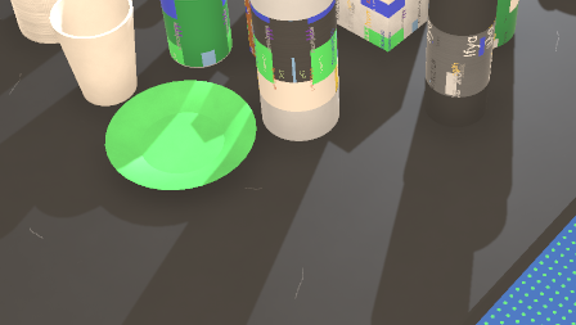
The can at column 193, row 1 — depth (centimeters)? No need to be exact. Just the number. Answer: 104
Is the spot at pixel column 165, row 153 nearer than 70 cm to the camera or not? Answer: nope
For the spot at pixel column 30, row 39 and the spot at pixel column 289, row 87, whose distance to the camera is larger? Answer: spot at pixel column 30, row 39
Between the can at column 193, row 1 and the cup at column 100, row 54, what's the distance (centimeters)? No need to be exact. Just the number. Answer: 10
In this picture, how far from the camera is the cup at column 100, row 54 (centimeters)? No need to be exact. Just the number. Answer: 102
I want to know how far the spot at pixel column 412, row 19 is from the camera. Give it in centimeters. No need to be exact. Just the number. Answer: 111
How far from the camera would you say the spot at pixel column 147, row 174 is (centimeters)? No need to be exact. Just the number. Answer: 100
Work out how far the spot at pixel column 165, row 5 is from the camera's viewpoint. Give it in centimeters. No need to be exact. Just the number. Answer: 106
